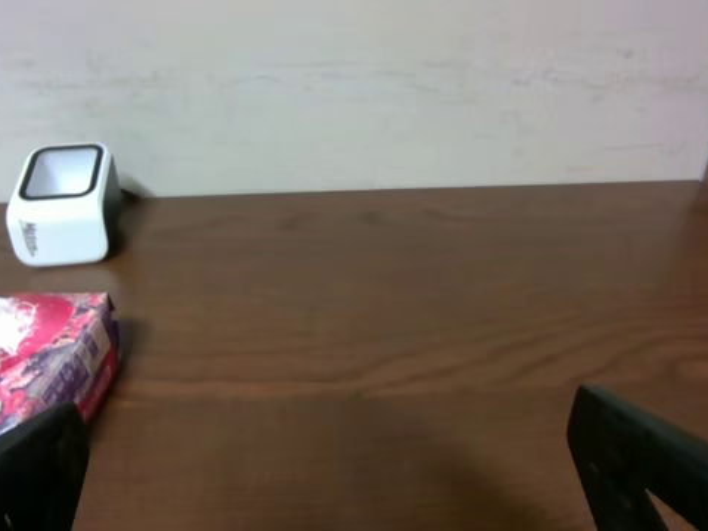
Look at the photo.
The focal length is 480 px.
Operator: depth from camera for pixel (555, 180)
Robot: 63.8 cm
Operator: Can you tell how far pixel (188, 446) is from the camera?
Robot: 28.0 cm
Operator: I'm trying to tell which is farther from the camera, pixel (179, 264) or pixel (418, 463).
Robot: Pixel (179, 264)
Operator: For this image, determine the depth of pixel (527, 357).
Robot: 35.4 cm
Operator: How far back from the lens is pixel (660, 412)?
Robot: 31.4 cm
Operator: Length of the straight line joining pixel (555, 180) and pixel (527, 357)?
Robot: 36.1 cm
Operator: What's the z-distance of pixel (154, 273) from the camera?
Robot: 44.3 cm
